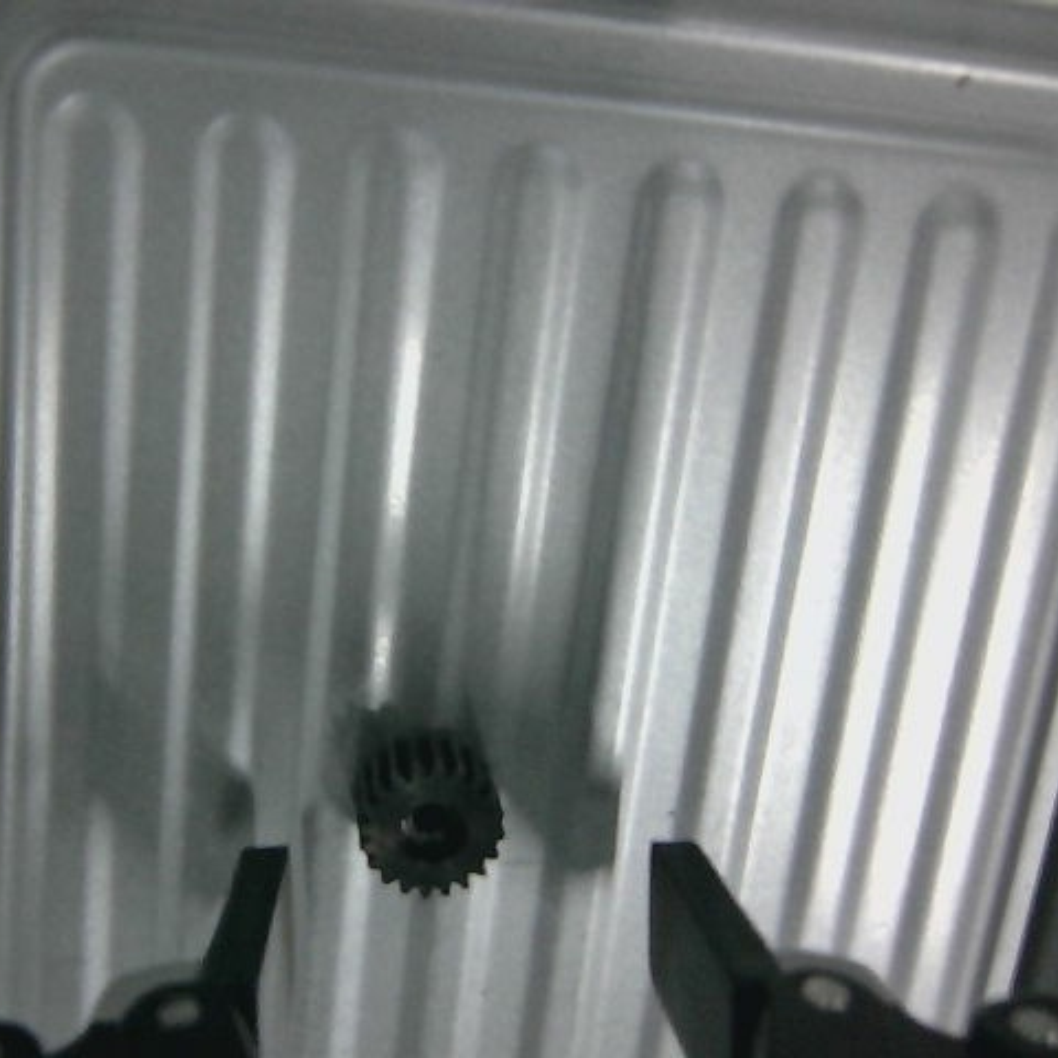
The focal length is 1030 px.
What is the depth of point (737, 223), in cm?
14.5
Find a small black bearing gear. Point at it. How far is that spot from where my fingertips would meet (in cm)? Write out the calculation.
Where the fingertips would meet: pixel (467, 898), depth ≈ 16.0 cm
Small black bearing gear: pixel (424, 792), depth ≈ 14.8 cm
Forward = object depth - fingertip depth = 14.8 - 16.0 = -1.2 cm
Right of the fingertips ≈ -0.7 cm
Down from the fingertips ≈ -2.0 cm
Distance = √(forward² + right² + down²) = √((-1.2)² + (-0.7)² + (-2.0)²) = 2.4 cm
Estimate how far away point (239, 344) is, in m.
0.145
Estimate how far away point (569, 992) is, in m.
0.170
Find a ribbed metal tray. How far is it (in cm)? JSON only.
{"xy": [596, 384], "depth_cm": 14.9}
